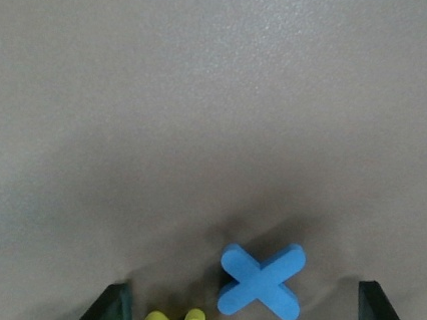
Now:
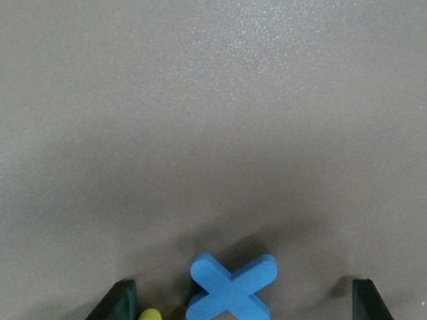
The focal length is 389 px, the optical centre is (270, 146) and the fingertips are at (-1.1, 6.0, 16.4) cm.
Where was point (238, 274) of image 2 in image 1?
[267, 264]
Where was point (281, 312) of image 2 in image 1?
[309, 300]
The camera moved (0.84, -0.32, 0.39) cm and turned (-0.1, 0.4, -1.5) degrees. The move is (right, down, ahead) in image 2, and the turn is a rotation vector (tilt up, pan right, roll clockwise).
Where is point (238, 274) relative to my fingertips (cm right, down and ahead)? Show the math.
Match in image 1: (267, 264)
Lens distortion: small
Corrected for the turn = (267, 264) rotated by (0.1, -0.4, 1.5) degrees = (261, 263)
Parallax in x = 261 - 238 = 23 px
Pixels from centre = 261 - 270 = -9 px
Depth = (focal length · move right - pixels from centre · move ahead) / parallax = (389 · 0.84 - (-9) · 0.39) / 23 = (326.76 - (-3.51)) / 23 = 330.27 / 23 = 14.4 cm
Right of the camera = (x - centre x) · depth / focal length = (238 - 270) · 14.4 / 389 = -1.2 cm
Down from the camera = (y - centre y) · depth / focal length = (274 - 146) · 14.4 / 389 = 4.7 cm
Offset = (right, down, depth) - fingertips = (-1.2, 4.7, 14.4) - (-1.1, 6.0, 16.4) = (-0.1, -1.3, -2.0) cm
Between the fingers? maybe
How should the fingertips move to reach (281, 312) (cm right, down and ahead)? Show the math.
Match in image 1: (309, 300)
Lens distortion: small
Corrected for the turn = (309, 300) rotated by (0.1, -0.4, 1.5) degrees = (302, 300)
Parallax in x = 302 - 281 = 21 px
Pixels from centre = 302 - 270 = 32 px
Depth = (focal length · move right - pixels from centre · move ahead) / parallax = (389 · 0.84 - 32 · 0.39) / 21 = (326.76 - 12.48) / 21 = 314.28 / 21 = 15.0 cm
Right of the camera = (x - centre x) · depth / focal length = (281 - 270) · 15.0 / 389 = 0.4 cm
Down from the camera = (y - centre y) · depth / focal length = (312 - 146) · 15.0 / 389 = 6.4 cm
Offset = (right, down, depth) - fingertips = (0.4, 6.4, 15.0) - (-1.1, 6.0, 16.4) = (1.5, 0.4, -1.4) cm
Between the fingers? yes
